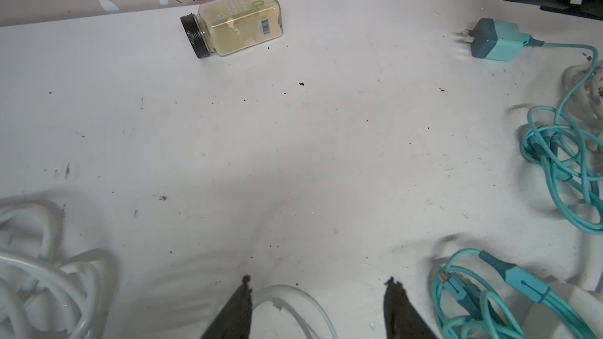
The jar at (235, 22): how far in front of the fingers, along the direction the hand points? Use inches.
The forward offset of the jar at (235, 22) from the gripper's fingertips along the gripper's pointing direction is 9.5 inches.
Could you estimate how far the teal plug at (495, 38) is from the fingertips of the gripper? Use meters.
Straight-line range from the fingertips to the teal plug at (495, 38): 0.334 meters.
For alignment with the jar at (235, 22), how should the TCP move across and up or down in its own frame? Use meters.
To line the gripper up with the jar at (235, 22) in its own frame, it should move 0.084 meters to the left and 0.088 meters up.
